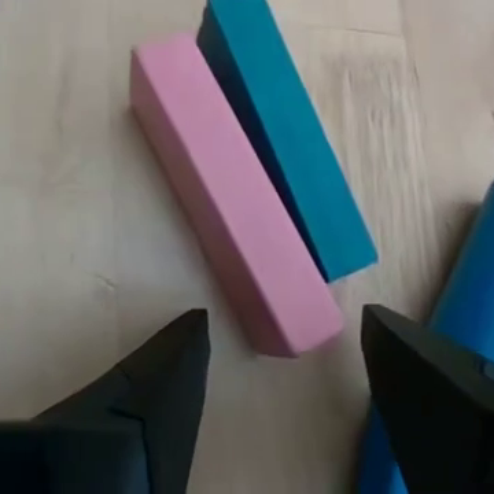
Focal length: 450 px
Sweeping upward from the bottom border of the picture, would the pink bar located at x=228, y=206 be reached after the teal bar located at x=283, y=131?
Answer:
no
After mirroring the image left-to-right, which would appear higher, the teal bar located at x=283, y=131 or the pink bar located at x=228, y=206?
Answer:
the teal bar
